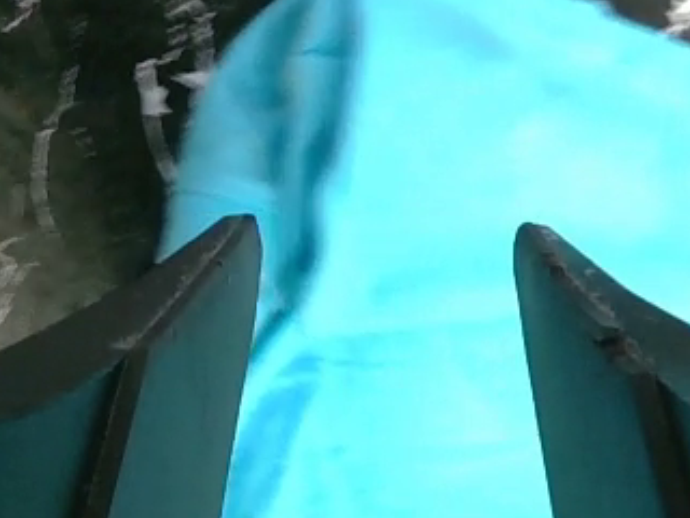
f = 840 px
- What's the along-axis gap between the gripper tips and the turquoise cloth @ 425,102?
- Roughly 5.8cm.
